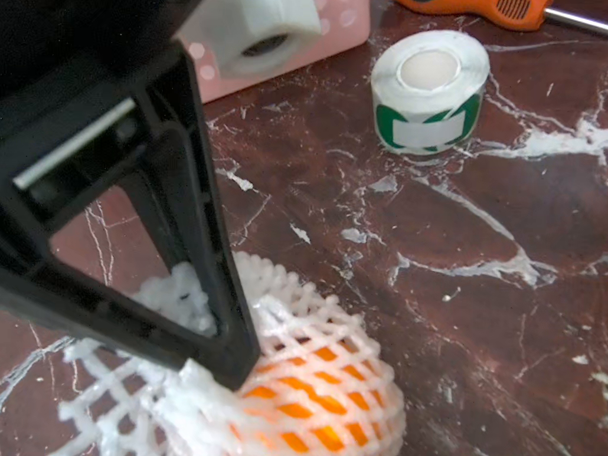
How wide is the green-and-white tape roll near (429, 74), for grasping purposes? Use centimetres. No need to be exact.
5 cm

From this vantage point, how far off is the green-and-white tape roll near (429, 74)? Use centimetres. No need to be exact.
20 cm

